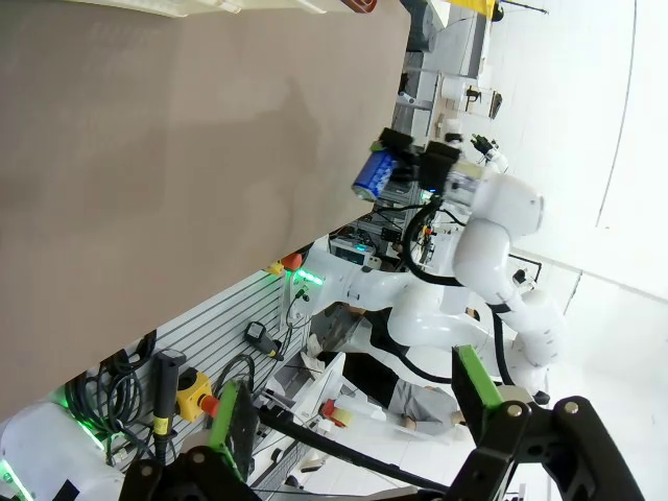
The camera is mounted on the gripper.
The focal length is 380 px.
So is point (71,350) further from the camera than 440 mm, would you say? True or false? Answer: false
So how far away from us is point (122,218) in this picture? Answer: Looking through the camera, point (122,218) is about 342 mm away.
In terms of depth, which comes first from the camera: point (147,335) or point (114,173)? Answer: Of point (147,335) and point (114,173), the shallower in depth is point (114,173).
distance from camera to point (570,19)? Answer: From where the picture was taken, point (570,19) is about 3089 mm away.
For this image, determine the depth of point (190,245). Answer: From the lens, point (190,245) is about 452 mm away.
